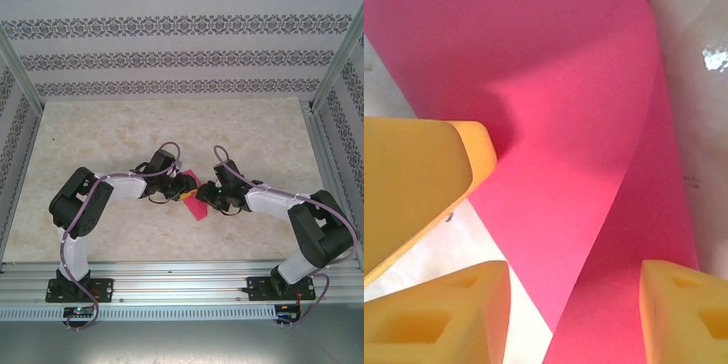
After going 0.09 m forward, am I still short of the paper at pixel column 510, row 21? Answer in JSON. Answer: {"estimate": false}
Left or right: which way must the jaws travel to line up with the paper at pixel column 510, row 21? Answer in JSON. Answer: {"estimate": "left"}
